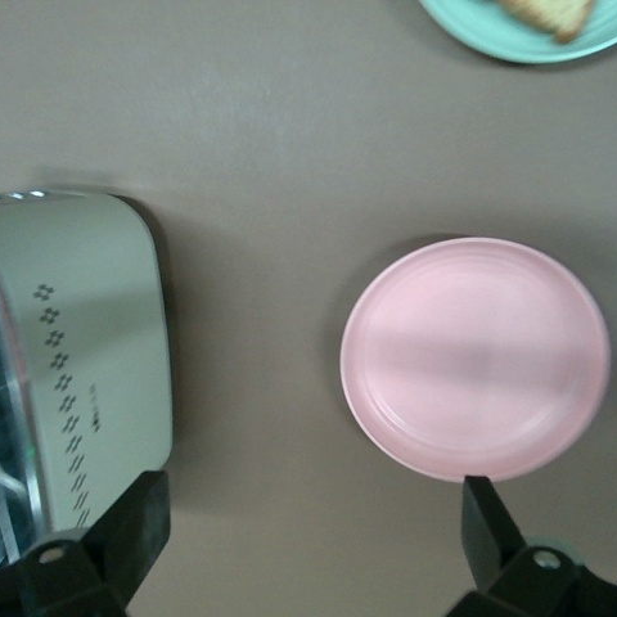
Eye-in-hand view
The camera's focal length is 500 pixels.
hmm, the light blue plate near (480, 25)... left of my hand or right?
Right.
Say the move that gets the fingers lined up with the toaster near (52, 359).
Left by 152 millimeters and up by 28 millimeters.
In gripper-forward terms, how far away is the pink plate near (477, 346) from the tips?
232 millimeters.
